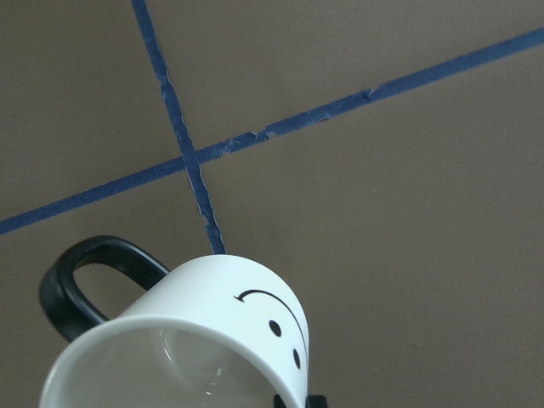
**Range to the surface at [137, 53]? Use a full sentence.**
The surface at [137, 53] sits 0.286 metres from the camera.

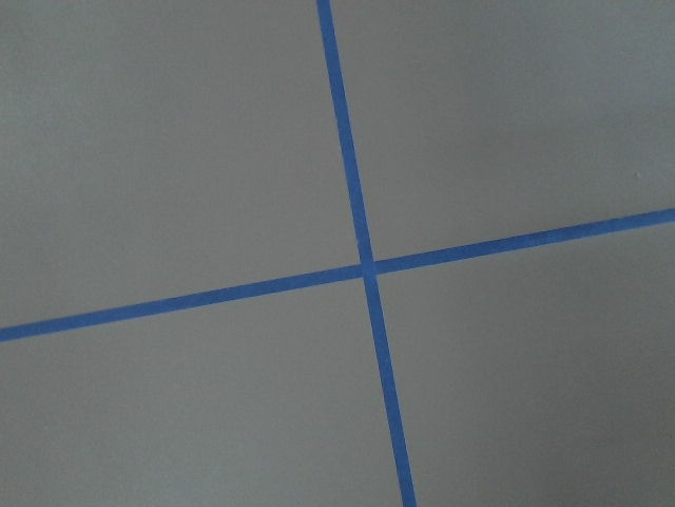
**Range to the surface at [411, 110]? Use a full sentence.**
The surface at [411, 110] sits 0.364 metres from the camera.

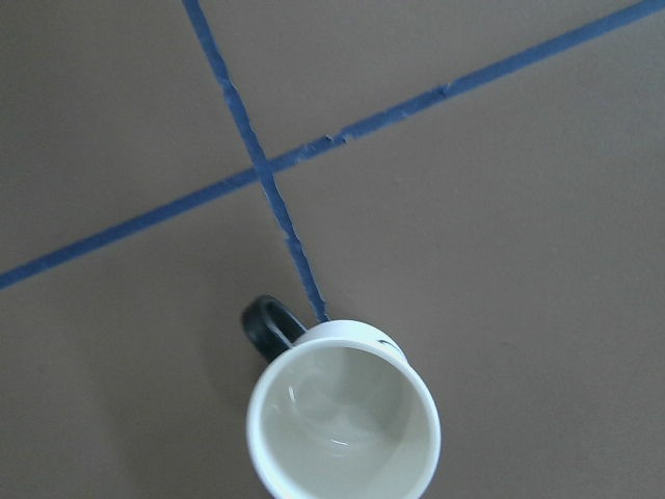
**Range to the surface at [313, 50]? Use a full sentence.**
The surface at [313, 50] sits 0.318 metres from the camera.

